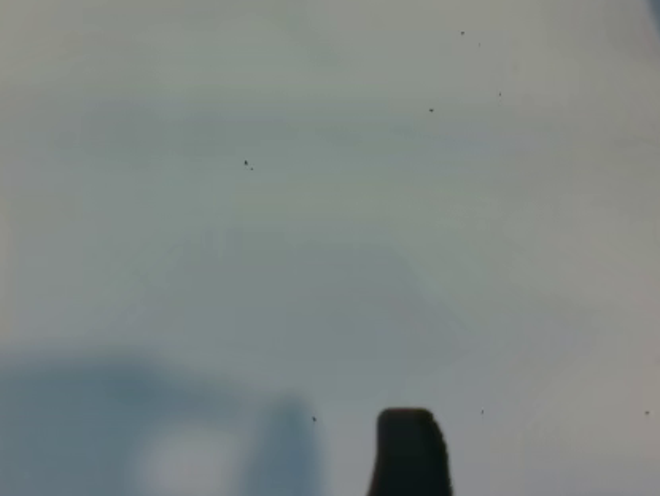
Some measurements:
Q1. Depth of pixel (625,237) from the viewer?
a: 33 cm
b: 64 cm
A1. a

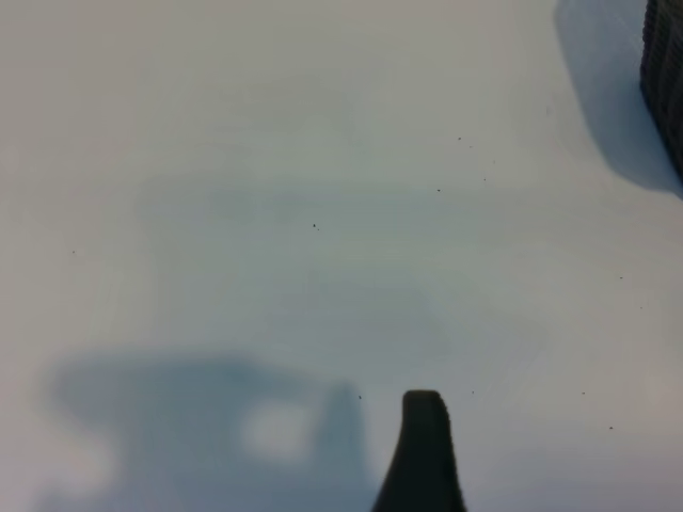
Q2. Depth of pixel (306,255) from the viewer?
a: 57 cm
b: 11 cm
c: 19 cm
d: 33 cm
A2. d

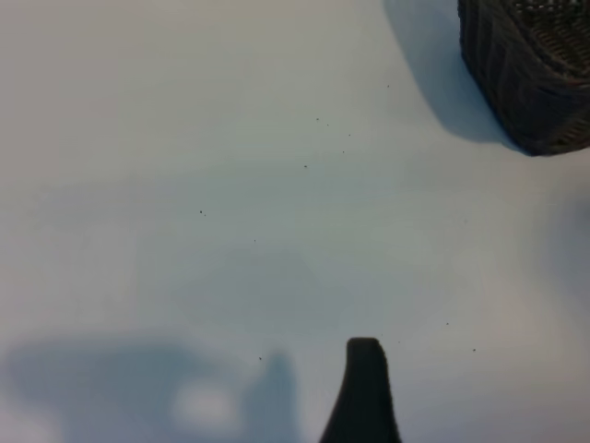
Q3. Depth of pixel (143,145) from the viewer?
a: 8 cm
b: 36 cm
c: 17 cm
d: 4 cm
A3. b

